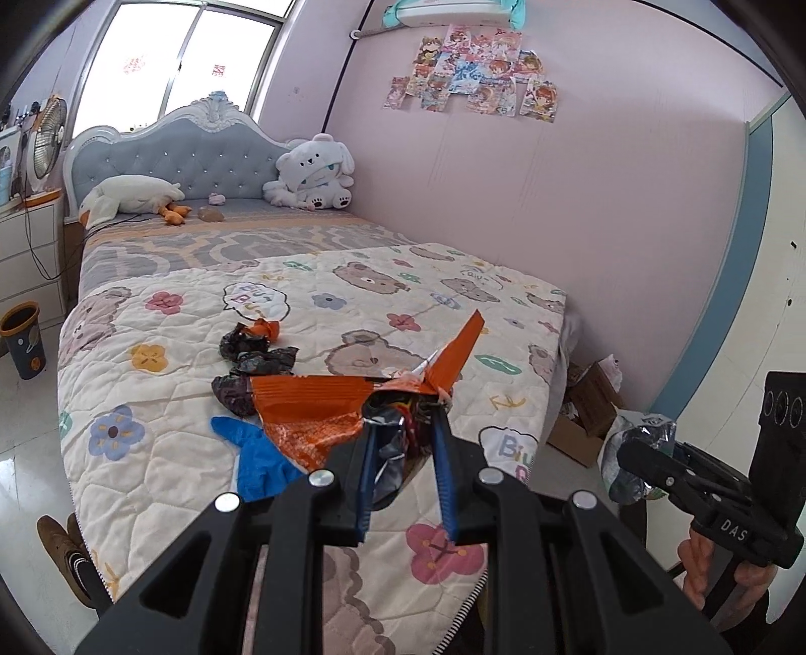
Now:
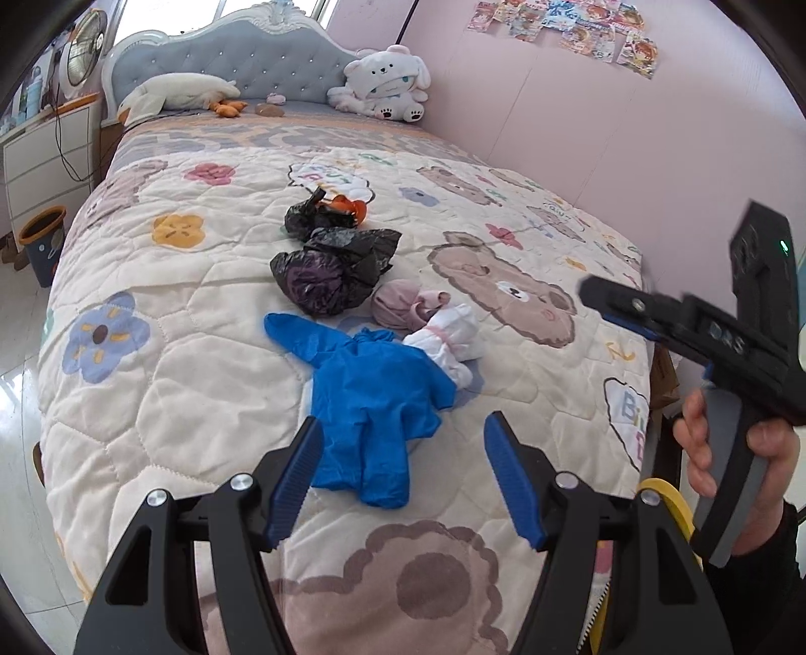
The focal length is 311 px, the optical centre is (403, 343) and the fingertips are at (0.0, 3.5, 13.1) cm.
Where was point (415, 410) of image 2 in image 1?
[290, 467]
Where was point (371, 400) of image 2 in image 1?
[267, 462]
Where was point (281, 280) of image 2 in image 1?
[218, 396]
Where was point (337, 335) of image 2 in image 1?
[252, 428]
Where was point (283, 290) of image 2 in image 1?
[220, 402]
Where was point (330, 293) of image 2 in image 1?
[247, 402]
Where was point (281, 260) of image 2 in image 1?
[217, 382]
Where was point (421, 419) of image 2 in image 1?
[293, 472]
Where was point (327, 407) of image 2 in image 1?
[246, 468]
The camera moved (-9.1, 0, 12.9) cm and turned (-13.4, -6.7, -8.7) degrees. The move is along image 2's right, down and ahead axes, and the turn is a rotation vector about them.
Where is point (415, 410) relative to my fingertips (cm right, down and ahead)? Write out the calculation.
In image 1: (290, 467)
Lens distortion: too large to triangulate
Depth ≈ 16.1 cm
Right of the camera = (x - centre x) * depth / focal length = (415 - 403) * 16.1 / 311 = 0.6 cm
Down from the camera = (y - centre y) * depth / focal length = (410 - 343) * 16.1 / 311 = 3.5 cm
From the fingertips = (right, down, depth) - fingertips = (0.6, 3.5, 16.1) - (0.0, 3.5, 13.1) = (0.6, 0.0, 3.0) cm
Between the fingers? no
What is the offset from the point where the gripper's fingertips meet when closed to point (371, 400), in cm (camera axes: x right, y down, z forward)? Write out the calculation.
In image 1: (267, 462)
Lens distortion: too large to triangulate
Depth ≈ 16.3 cm
Right of the camera = (x - centre x) * depth / focal length = (371 - 403) * 16.3 / 311 = -1.7 cm
Down from the camera = (y - centre y) * depth / focal length = (400 - 343) * 16.3 / 311 = 3.0 cm
From the fingertips = (right, down, depth) - fingertips = (-1.7, 3.0, 16.3) - (0.0, 3.5, 13.1) = (-1.7, -0.5, 3.2) cm
Between the fingers? no
